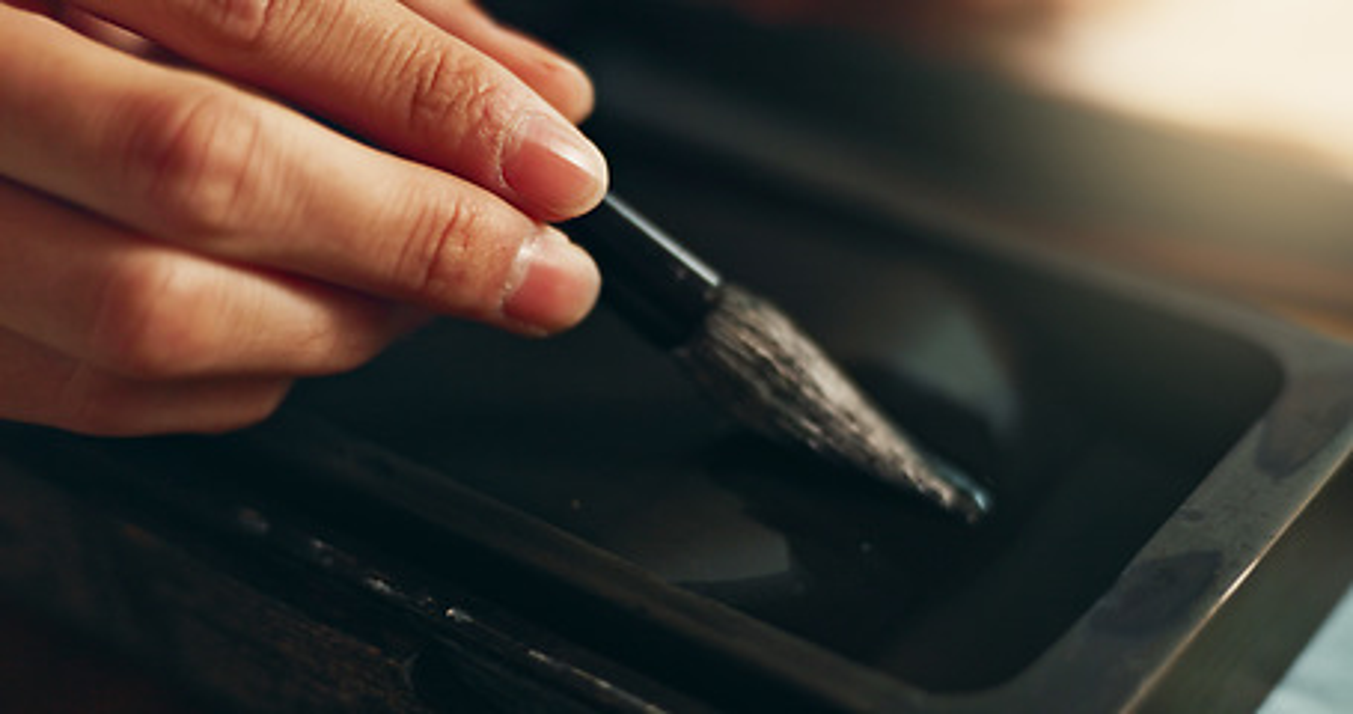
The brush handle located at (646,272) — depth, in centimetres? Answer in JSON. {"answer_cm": 26.5}
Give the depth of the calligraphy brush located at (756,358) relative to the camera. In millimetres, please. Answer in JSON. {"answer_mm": 264}
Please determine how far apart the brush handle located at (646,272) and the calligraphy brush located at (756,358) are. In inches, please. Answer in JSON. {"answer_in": 0.7}
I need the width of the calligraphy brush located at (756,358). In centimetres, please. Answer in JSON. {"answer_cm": 1.4}
